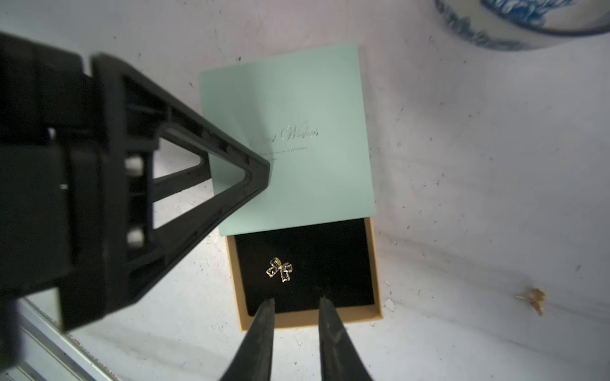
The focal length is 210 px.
Depth-wise, along the approach, the bow-shaped earring lies in front of the fingers by 5 cm.
To bring the tool in line with the bow-shaped earring, nudge it left.
The range from the camera to the box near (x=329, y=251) is 15 cm.
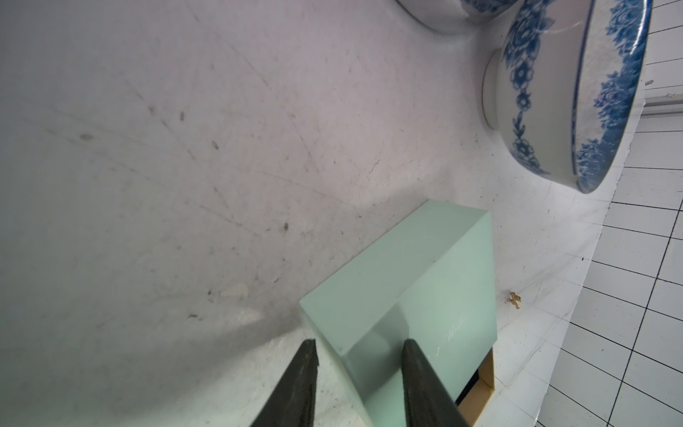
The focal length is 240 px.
Depth-wise, along the approach, the bowl near (x=563, y=73) lies in front of the fingers by 5 cm.
To bring the tool in line with the box near (x=416, y=288), nudge it right.
The range from the camera to the box near (x=416, y=288) is 9 cm.
